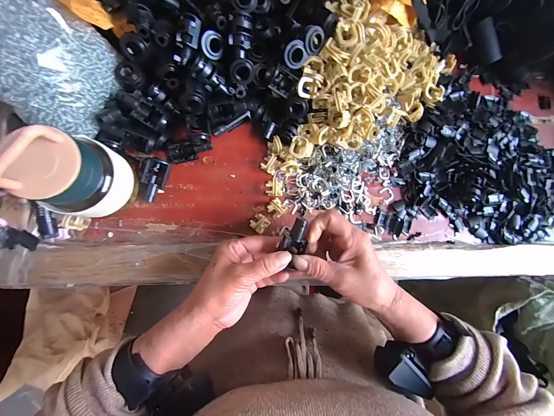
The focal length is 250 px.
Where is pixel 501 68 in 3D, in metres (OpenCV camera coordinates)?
(0.345, -0.215, 0.385)

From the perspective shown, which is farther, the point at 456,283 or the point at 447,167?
the point at 456,283

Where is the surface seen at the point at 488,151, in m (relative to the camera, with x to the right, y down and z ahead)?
(0.294, -0.078, 0.349)

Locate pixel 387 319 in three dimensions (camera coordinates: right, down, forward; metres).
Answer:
(0.114, 0.115, 0.259)

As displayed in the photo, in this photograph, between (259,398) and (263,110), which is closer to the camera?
(259,398)

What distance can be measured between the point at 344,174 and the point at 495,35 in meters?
0.30

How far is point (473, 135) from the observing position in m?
0.35

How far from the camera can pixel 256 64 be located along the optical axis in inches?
11.51

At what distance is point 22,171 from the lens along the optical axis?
0.641 feet

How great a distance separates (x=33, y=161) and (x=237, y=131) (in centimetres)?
20.6

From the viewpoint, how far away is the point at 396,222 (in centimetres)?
35.3

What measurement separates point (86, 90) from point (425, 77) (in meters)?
0.41

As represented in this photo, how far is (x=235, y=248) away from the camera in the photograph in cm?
25.4

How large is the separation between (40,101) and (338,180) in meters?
0.33

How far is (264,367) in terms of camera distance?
11.13 inches

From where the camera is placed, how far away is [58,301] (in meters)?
0.51

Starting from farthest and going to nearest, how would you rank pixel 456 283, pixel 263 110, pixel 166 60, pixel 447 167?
1. pixel 456 283
2. pixel 447 167
3. pixel 263 110
4. pixel 166 60

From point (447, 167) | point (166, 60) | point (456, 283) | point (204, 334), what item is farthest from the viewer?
point (456, 283)

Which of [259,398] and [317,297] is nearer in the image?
[259,398]

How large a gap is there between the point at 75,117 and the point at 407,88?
1.299 feet

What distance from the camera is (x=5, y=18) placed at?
21.2 cm

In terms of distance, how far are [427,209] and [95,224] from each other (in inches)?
17.43

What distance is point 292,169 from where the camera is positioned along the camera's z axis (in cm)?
33.9
